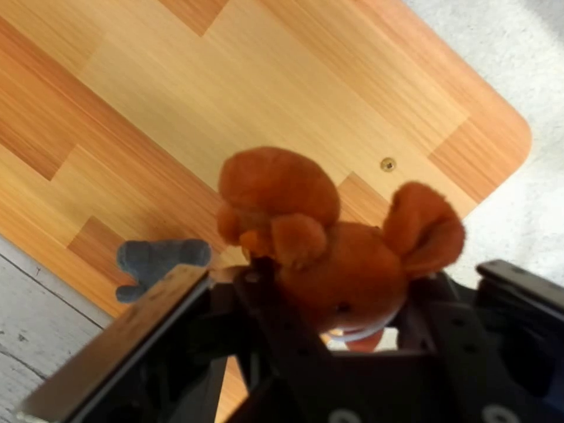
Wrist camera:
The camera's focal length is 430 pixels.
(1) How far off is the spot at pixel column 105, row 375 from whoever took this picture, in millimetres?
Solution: 83 millimetres.
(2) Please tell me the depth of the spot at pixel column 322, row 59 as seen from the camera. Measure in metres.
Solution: That's 0.237 metres.
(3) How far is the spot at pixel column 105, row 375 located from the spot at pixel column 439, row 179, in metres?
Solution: Straight line: 0.219 metres.
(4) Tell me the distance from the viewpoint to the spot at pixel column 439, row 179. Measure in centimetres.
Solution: Depth: 25.5 centimetres.
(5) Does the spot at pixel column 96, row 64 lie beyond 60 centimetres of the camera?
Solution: nope
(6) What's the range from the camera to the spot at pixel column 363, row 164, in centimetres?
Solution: Approximately 25.4 centimetres.
